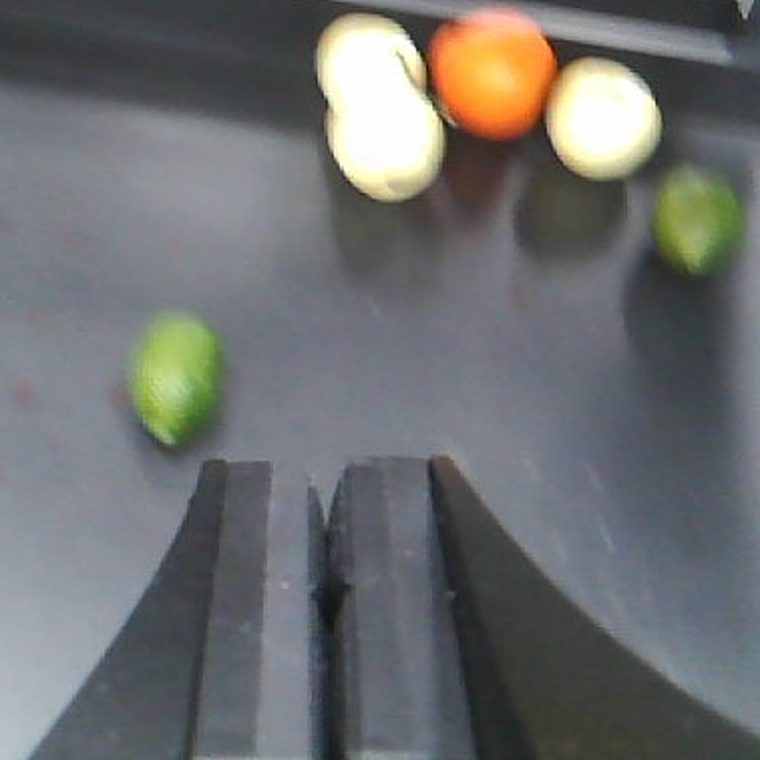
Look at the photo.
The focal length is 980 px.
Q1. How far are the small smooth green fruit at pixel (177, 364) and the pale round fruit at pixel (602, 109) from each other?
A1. Best guess: 39 cm.

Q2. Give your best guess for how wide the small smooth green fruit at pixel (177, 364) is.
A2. Somewhere near 5 cm.

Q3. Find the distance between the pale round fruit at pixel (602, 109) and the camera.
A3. Maybe 75 cm.

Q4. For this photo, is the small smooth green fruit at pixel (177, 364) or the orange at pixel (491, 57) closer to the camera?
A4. The nearer one is the small smooth green fruit.

